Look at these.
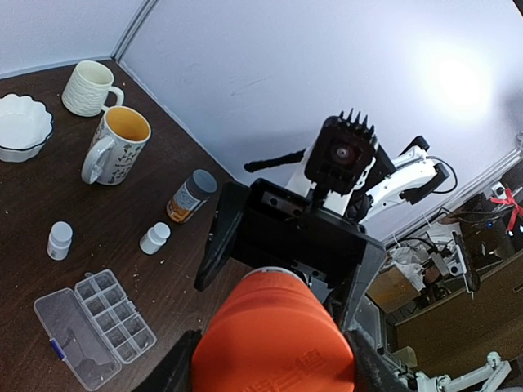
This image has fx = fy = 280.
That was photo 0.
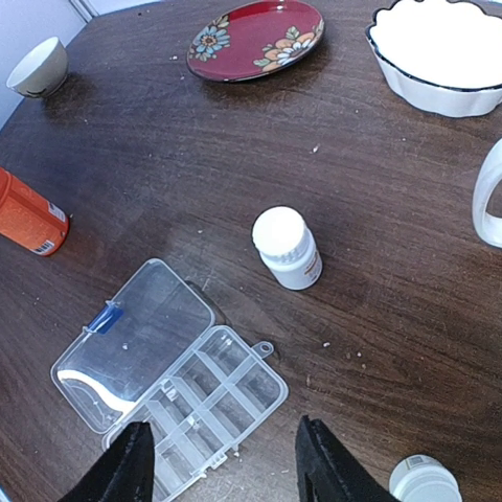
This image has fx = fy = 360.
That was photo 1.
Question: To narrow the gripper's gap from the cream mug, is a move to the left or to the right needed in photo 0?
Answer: left

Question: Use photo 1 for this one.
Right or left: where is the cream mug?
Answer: right

